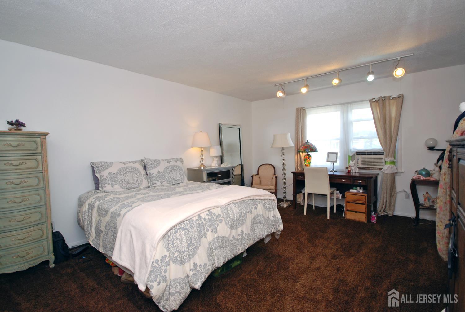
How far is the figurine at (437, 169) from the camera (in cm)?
292.0
